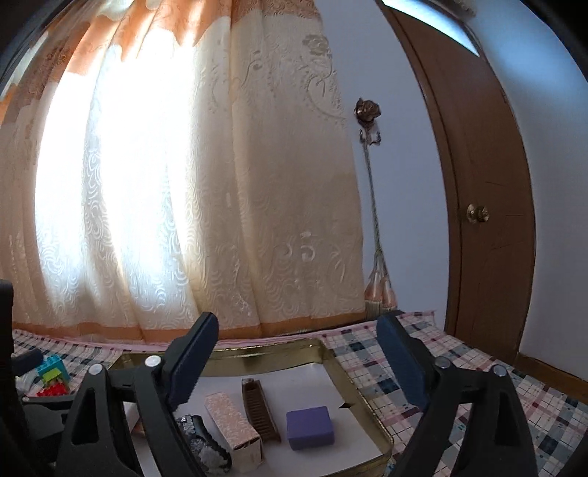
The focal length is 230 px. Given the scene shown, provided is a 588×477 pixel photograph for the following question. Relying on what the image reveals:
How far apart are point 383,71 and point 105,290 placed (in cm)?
87.7

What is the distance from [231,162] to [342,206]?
0.669 feet

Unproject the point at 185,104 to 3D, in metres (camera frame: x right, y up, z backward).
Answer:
(-0.205, 0.274, -0.310)

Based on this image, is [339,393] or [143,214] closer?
[339,393]

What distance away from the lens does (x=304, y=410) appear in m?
0.177

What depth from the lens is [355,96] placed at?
448 mm

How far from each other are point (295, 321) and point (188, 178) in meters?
0.330

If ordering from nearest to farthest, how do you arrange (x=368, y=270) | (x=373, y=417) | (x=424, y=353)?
(x=424, y=353), (x=373, y=417), (x=368, y=270)

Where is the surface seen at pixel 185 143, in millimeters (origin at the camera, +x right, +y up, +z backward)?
(-200, 198, -336)

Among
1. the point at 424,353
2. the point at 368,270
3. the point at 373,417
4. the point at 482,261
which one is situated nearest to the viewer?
the point at 424,353

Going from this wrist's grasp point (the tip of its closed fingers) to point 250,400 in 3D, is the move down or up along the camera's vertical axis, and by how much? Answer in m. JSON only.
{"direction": "down", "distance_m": 0.124}

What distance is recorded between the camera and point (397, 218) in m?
0.491

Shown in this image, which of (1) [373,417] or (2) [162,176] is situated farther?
(2) [162,176]

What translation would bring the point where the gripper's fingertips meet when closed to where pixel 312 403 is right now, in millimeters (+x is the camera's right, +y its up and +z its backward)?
(16, -129, -78)

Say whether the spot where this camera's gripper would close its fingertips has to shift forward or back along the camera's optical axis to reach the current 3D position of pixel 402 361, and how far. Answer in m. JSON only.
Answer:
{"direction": "back", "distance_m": 0.051}

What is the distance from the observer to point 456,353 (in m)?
0.249

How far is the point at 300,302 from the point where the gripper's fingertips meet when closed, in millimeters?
276

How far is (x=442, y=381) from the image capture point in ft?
0.180

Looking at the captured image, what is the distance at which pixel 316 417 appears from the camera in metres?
0.166

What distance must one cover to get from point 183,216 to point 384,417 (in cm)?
41.8

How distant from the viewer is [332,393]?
22.1 centimetres

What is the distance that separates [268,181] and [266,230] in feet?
0.265

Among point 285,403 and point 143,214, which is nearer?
point 285,403

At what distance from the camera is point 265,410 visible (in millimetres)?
187

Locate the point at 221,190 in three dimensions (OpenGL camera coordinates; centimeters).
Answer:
(-12.3, 10.1, -34.3)

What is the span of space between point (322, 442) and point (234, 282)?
0.286 meters

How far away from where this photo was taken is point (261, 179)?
34.9 centimetres
